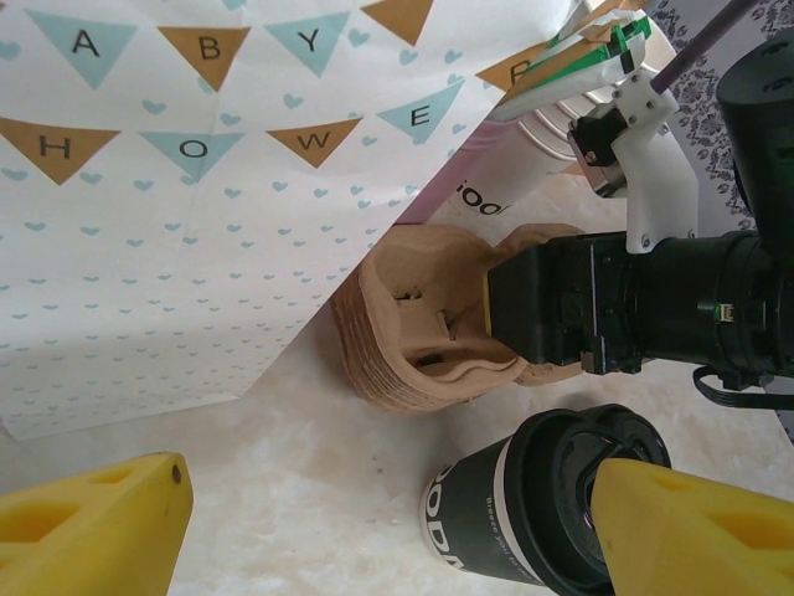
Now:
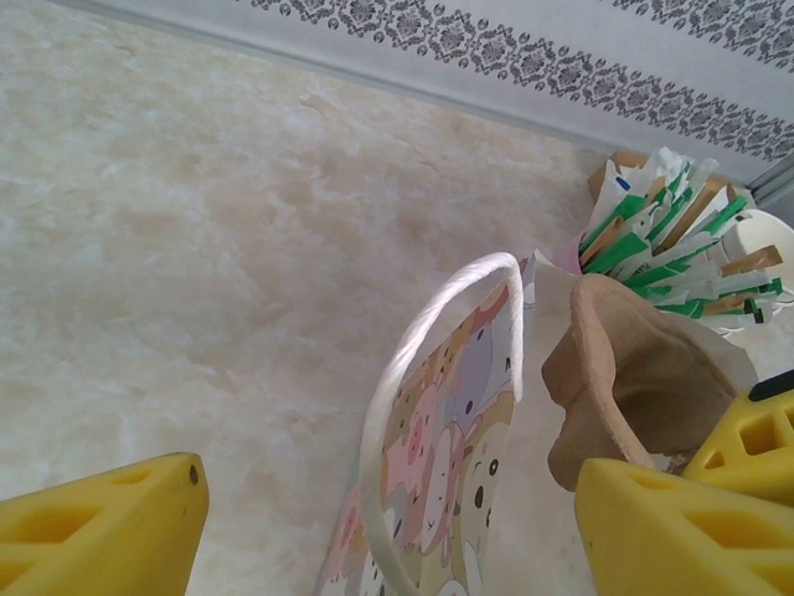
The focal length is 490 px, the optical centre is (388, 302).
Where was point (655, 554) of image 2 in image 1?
on the gripper
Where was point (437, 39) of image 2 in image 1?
out of view
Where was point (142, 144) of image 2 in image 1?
out of view
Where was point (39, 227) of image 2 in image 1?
out of view
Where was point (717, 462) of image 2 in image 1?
moved
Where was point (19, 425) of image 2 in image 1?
out of view
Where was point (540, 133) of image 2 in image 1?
out of view
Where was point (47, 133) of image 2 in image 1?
out of view
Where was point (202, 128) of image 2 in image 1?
out of view
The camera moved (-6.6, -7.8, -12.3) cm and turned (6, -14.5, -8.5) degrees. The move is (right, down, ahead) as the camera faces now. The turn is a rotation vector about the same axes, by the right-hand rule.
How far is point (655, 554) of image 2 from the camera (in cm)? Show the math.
Same point in image 1: it moves with the camera, so can't triangulate
Depth ~ 6.8 cm
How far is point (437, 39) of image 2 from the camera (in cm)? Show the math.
Same point in image 1: out of view, so can't triangulate
Depth ~ 62.4 cm
